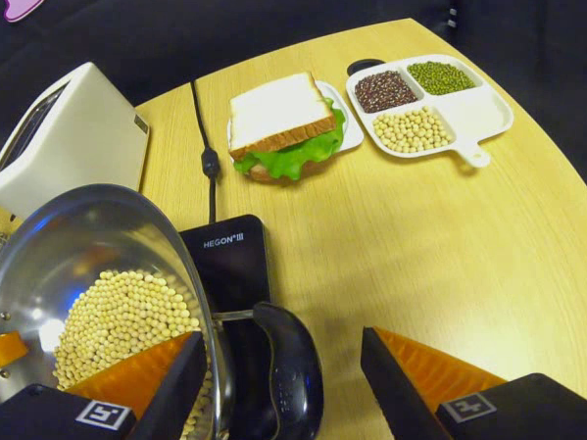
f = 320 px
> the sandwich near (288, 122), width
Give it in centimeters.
11.0 cm
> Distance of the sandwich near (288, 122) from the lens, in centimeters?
28.5 cm
